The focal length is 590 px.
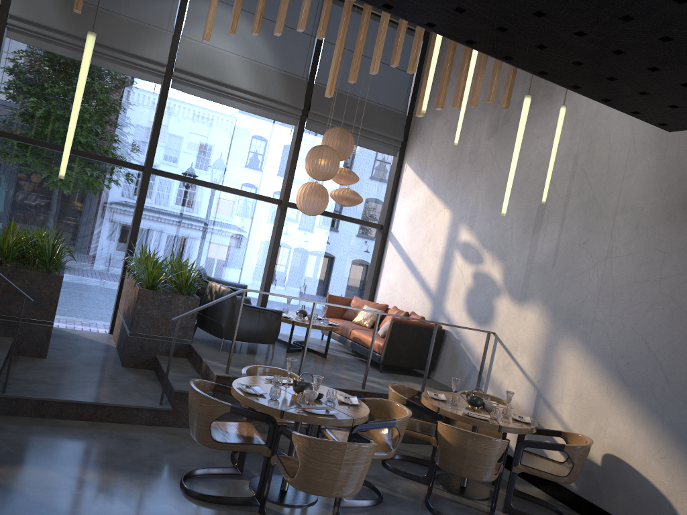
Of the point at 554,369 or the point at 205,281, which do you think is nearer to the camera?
the point at 554,369

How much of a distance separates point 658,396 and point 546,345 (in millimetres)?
1385

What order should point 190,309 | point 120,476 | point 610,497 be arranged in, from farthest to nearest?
point 190,309, point 610,497, point 120,476

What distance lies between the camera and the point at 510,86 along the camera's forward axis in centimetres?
736

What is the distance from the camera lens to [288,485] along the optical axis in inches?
183

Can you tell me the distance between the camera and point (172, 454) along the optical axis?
4.91m

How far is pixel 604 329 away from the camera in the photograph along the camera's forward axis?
573 cm

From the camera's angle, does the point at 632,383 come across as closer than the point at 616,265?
Yes

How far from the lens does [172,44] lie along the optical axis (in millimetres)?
8320

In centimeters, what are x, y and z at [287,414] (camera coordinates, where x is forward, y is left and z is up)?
(413, 39, -109)

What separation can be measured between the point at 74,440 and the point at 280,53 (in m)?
6.31

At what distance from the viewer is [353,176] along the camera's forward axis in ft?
27.6

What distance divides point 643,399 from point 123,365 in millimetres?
5296

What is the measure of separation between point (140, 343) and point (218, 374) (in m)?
1.49

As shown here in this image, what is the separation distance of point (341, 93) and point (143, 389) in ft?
18.4

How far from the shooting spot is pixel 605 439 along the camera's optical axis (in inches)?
216

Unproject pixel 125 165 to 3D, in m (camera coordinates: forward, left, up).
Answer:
(8.25, 3.03, 1.27)

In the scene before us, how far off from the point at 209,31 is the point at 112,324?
4440 mm

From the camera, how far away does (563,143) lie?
669 centimetres

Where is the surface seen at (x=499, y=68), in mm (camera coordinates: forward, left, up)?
(7271, -1906, 2308)

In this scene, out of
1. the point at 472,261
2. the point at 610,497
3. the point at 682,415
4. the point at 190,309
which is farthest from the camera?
the point at 472,261

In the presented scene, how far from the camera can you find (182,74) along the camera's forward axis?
8.39 metres

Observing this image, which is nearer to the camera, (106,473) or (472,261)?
(106,473)
